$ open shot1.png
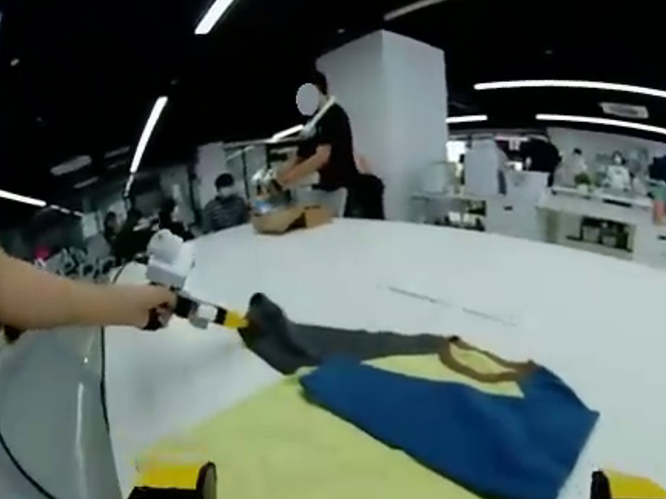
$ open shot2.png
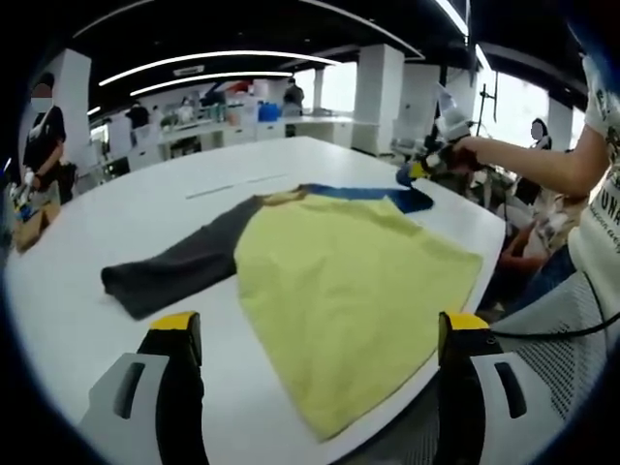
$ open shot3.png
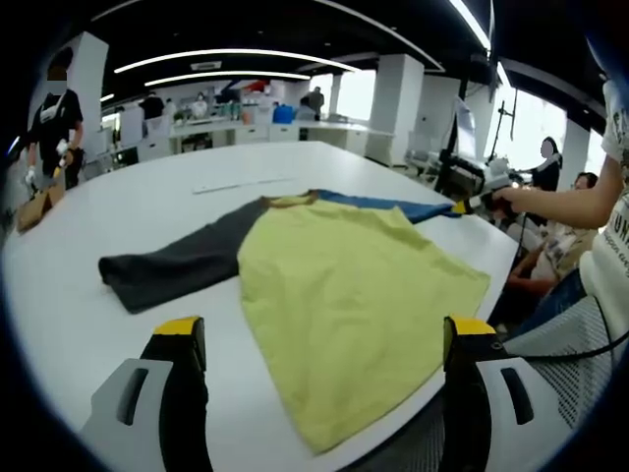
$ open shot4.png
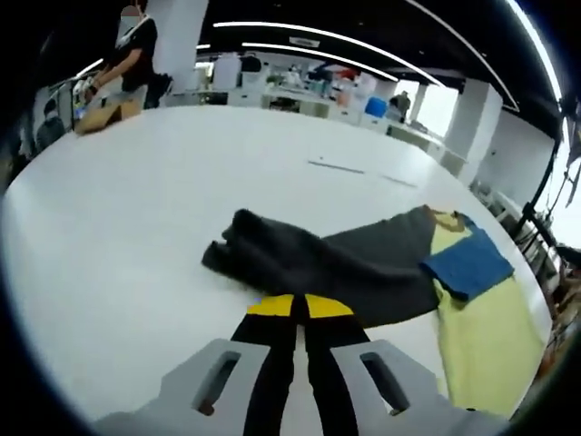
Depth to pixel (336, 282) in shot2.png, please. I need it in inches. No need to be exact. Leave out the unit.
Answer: 10
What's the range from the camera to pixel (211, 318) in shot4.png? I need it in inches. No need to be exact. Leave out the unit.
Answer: 5
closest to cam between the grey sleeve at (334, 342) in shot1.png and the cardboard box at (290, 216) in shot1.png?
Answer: grey sleeve
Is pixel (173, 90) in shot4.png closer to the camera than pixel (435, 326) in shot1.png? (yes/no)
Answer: No
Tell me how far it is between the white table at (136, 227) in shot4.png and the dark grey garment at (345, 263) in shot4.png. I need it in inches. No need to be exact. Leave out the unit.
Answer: 9
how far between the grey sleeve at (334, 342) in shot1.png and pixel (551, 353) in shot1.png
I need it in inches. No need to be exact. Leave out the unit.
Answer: 12
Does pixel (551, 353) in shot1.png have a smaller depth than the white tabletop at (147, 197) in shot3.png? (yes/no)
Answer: Yes
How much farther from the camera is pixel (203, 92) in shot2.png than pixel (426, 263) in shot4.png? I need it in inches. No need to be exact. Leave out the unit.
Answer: 159
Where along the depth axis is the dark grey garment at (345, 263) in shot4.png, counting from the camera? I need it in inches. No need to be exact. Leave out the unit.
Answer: 7
